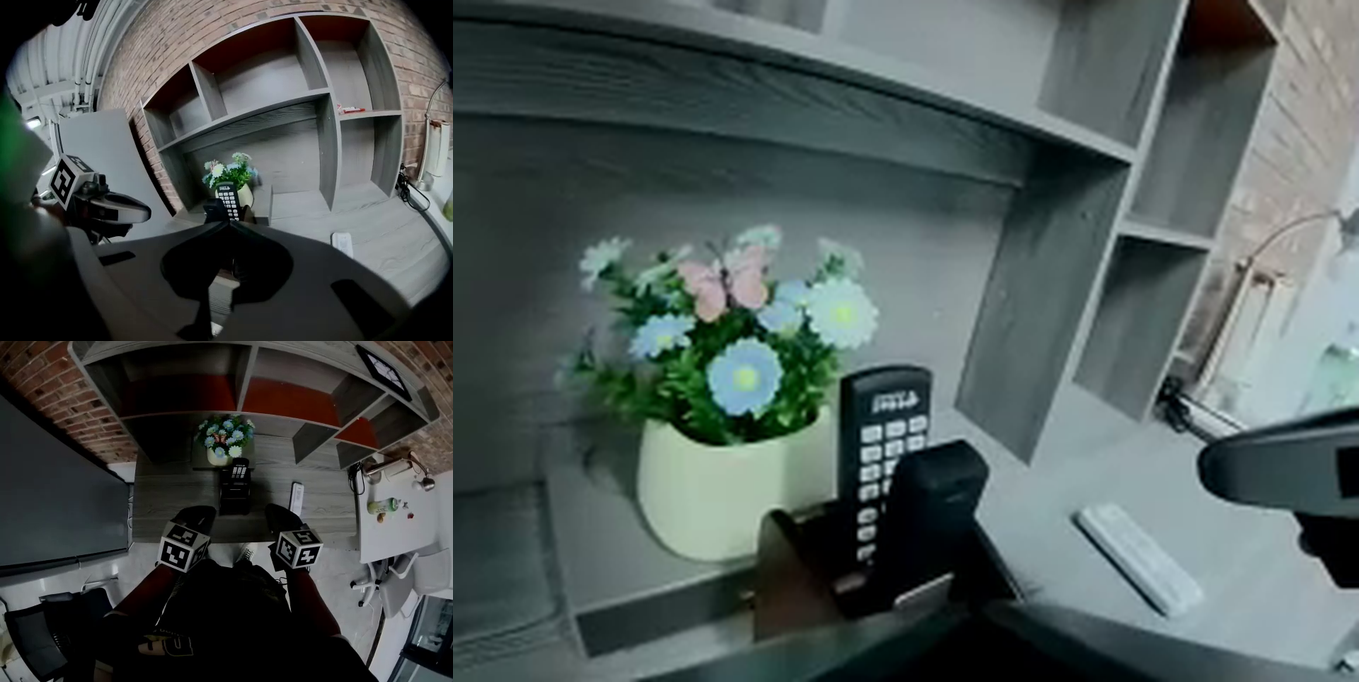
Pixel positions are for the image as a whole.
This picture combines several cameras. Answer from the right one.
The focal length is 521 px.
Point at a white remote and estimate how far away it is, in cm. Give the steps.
Location: (1139, 562)
Edge pixels: (1085, 506), (1190, 612)
Size in pixels = sqrt((1190 - 1085)**2 + (612 - 506)**2) = 149 px
Real size ~ 13.6 cm
Depth = focal length * real size / size in pixels = 521 * 13.6 / 149 = 47.6 cm
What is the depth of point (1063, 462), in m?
0.599
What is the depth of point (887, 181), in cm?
44.7
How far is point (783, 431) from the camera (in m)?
0.294
